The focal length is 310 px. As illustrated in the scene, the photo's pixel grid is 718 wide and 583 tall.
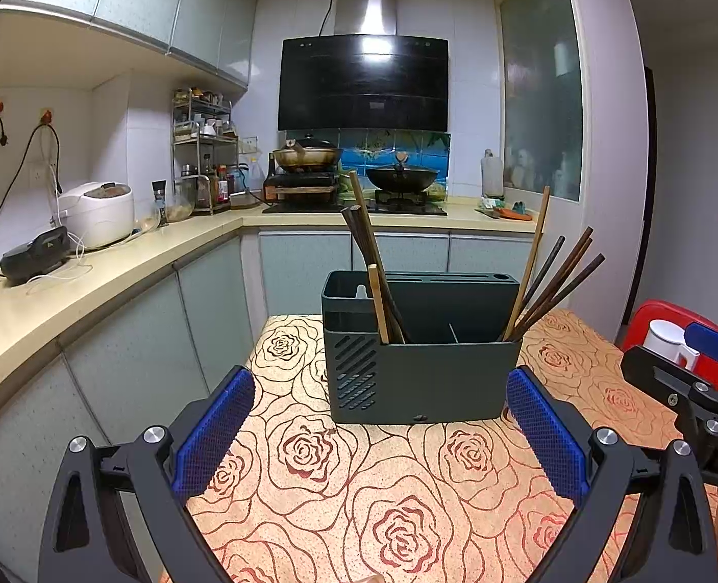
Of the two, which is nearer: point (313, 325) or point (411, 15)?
point (313, 325)

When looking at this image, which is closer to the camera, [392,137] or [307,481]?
[307,481]

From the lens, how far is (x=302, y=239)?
115.6 cm

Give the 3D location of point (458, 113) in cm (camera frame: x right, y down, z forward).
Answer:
(51.4, -93.6, 140.8)

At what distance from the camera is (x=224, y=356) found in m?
1.047

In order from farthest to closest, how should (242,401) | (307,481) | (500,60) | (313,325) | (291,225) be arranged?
(500,60)
(291,225)
(313,325)
(307,481)
(242,401)

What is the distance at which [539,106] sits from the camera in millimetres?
989

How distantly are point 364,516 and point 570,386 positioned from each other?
1.123 feet

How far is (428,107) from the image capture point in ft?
4.336

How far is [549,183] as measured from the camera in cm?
101.1

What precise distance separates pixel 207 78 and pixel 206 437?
1.564 m

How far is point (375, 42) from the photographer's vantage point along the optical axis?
118.9 cm

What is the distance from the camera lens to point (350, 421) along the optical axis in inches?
13.54

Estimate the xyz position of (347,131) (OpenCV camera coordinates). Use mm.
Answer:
(-70, -829, 1485)

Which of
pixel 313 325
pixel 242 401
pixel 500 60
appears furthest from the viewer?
pixel 500 60

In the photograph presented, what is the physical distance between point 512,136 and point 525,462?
1.537 meters

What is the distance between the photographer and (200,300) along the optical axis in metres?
0.885

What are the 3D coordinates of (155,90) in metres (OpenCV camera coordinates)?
(-0.855, -0.810, 0.887)

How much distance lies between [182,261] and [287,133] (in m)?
1.049

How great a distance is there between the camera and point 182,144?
1132mm

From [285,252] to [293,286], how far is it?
0.468 ft

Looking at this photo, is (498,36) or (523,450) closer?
(523,450)

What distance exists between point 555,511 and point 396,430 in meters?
0.202
